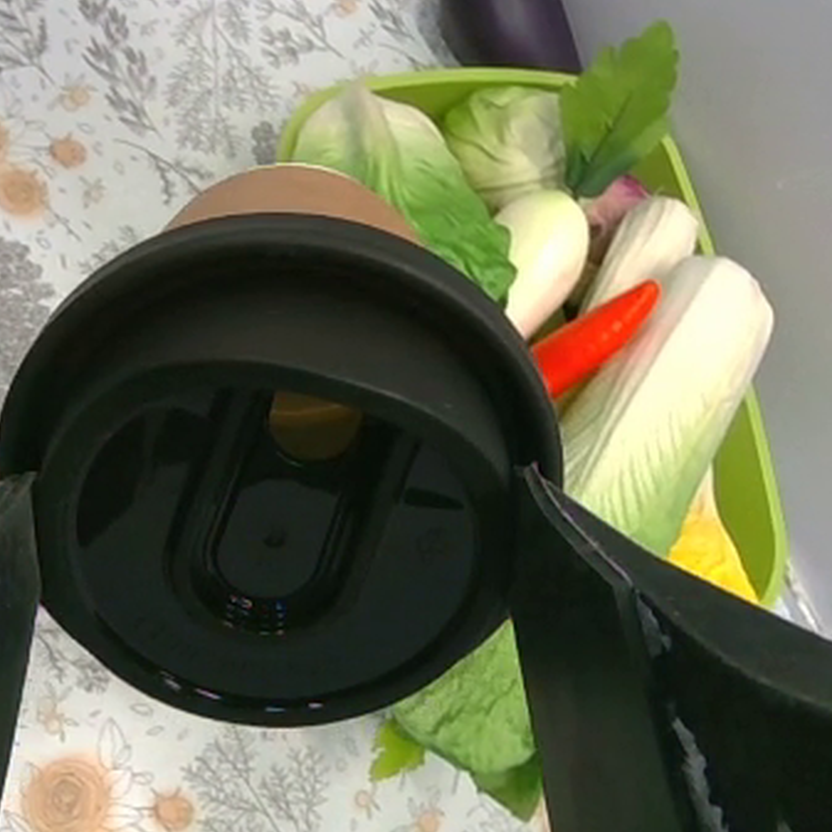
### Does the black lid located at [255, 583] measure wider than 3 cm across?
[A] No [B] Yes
B

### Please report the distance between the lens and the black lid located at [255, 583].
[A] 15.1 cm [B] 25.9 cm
A

